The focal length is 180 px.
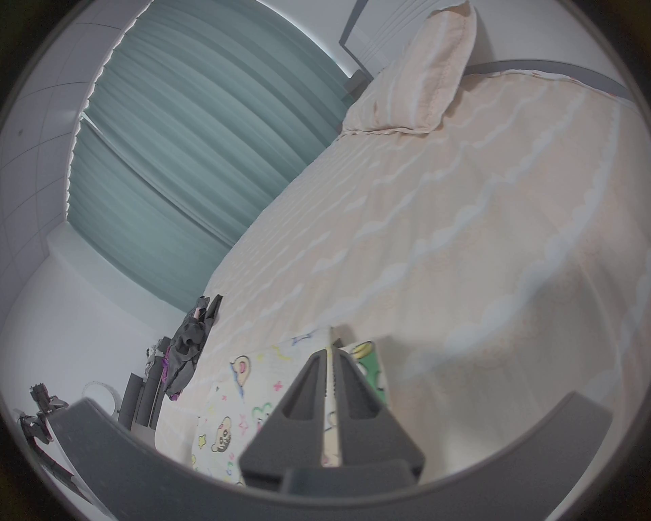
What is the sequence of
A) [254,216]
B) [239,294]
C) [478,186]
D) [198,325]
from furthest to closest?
[254,216] → [198,325] → [239,294] → [478,186]

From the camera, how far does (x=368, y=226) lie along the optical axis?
214 millimetres

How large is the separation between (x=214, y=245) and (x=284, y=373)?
6.010ft

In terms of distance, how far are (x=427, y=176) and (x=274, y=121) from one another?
54.53 inches

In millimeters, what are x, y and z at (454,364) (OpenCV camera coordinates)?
(77, 61, 80)

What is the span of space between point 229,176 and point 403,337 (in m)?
1.61

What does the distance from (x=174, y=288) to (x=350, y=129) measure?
2533 millimetres

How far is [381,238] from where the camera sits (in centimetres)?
18.4

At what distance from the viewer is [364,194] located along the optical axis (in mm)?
269

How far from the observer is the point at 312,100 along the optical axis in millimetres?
1048

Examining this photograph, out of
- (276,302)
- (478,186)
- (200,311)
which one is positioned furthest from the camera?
(200,311)

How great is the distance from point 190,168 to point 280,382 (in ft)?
5.68

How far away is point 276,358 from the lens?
5.38 inches

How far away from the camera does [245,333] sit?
0.966 feet

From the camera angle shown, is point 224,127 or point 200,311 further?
point 224,127

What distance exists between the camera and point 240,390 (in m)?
0.14

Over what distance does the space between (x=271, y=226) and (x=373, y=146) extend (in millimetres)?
453

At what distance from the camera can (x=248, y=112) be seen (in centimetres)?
99.3

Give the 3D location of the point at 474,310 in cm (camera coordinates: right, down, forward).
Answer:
(9.4, 3.1, 8.8)

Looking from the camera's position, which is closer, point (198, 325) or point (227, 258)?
point (198, 325)

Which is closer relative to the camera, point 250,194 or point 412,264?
point 412,264

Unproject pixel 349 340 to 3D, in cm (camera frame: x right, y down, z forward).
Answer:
(2.1, 6.9, 14.4)

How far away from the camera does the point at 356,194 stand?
0.29m
